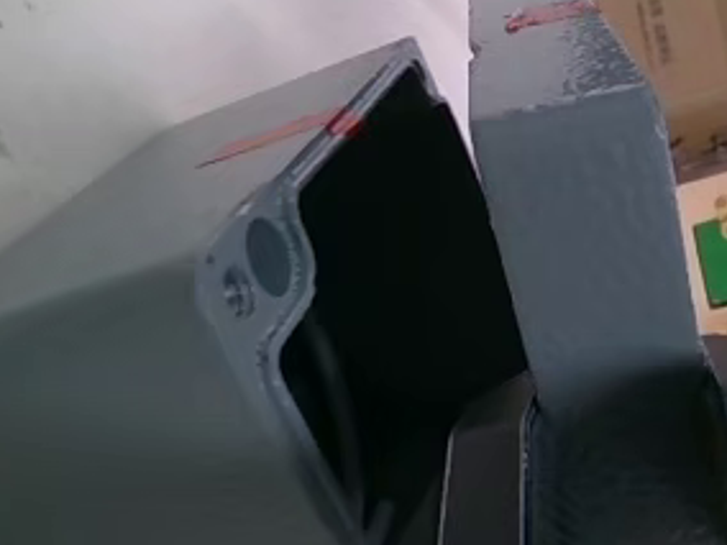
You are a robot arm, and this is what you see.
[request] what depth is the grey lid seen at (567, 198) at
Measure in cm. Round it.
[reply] 8
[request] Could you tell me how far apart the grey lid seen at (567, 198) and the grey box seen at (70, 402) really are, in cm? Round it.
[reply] 5
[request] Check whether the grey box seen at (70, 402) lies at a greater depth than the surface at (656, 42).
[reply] no
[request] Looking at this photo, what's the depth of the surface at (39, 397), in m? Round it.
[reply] 0.10
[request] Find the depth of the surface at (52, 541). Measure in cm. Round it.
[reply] 10
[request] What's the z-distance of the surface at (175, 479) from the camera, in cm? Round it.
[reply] 10
